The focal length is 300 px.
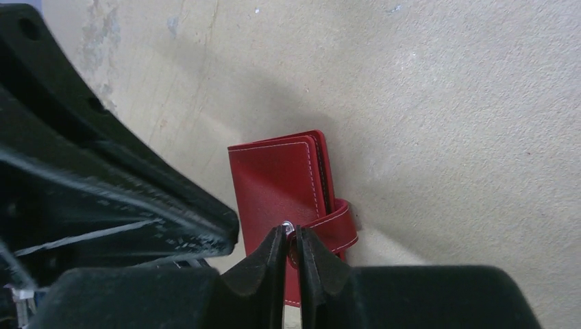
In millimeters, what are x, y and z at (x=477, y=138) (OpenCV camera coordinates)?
(78, -13, 128)

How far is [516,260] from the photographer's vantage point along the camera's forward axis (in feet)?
0.415

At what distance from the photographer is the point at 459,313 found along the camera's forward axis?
0.031m

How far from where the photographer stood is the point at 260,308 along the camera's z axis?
0.255 feet

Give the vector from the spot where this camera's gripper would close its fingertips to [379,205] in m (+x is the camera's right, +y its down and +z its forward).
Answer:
(0.047, -0.006, 0.013)

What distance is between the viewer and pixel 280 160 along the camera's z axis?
171 mm

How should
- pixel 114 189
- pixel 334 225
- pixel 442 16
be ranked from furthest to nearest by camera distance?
pixel 334 225 → pixel 442 16 → pixel 114 189

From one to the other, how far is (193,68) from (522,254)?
24.2 centimetres

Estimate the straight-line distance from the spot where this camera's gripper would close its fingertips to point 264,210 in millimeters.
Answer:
46

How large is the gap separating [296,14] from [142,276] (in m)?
0.173

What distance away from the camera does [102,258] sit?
5.10 inches

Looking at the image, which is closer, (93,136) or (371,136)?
(93,136)

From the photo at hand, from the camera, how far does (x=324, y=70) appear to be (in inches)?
6.60

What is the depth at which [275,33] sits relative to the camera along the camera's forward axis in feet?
0.603

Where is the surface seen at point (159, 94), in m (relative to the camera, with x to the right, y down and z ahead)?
(-0.127, -0.069, 0.276)

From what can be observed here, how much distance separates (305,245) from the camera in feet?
0.369

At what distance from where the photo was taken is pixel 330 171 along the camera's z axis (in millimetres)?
173

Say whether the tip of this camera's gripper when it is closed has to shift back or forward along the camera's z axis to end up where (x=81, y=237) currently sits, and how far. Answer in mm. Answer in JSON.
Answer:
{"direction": "back", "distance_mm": 32}

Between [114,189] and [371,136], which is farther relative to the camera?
[371,136]

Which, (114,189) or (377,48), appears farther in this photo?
(377,48)

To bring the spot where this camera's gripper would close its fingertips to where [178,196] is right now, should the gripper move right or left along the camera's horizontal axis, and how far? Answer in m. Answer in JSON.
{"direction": "left", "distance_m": 0.048}

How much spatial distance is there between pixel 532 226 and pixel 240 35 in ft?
0.637

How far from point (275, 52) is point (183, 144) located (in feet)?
0.423

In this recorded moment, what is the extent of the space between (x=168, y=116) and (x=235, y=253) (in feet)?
0.453

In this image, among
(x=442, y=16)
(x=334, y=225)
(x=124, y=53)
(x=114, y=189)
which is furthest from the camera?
(x=124, y=53)

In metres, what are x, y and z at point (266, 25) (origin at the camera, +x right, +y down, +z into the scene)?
(-0.018, -0.091, 0.187)

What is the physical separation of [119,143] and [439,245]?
0.498 ft
